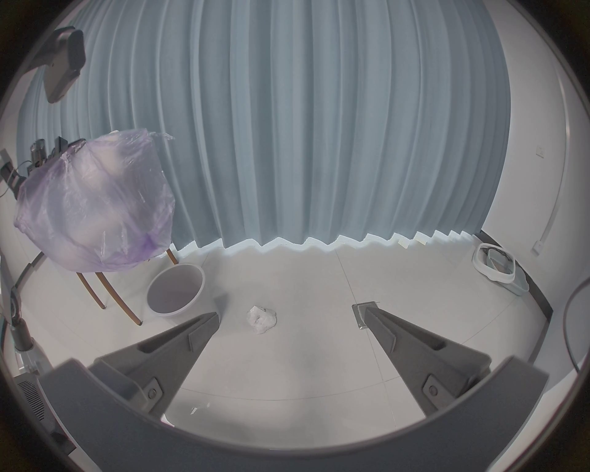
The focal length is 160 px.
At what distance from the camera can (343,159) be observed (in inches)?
26.35

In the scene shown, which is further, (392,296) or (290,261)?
(290,261)

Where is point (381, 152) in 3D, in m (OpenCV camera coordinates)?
(0.401, -0.389, 0.629)

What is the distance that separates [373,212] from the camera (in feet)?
2.764

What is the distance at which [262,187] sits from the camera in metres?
0.749

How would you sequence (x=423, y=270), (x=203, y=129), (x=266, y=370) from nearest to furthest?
(x=266, y=370) < (x=203, y=129) < (x=423, y=270)

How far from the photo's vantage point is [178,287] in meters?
0.529

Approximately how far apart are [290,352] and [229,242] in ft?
2.215

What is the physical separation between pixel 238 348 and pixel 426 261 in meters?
1.094

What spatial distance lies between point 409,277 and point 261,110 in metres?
1.067

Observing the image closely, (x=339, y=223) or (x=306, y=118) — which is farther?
(x=339, y=223)

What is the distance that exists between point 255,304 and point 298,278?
23.9cm

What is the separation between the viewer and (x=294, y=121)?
564 millimetres

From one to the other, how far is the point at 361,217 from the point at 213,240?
2.962 feet

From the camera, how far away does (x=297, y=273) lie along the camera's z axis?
792 millimetres

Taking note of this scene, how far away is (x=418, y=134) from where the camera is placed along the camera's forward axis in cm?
56.2

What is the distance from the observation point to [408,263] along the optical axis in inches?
31.65

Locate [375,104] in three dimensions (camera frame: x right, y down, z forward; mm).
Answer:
(357, -585, 528)

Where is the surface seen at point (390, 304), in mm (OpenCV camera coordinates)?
(423, 299, 611)

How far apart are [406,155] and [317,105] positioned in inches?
19.15

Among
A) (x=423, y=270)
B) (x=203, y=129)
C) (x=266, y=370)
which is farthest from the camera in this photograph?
(x=423, y=270)

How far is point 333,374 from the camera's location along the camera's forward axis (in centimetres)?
40.9

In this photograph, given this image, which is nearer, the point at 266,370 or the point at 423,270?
the point at 266,370
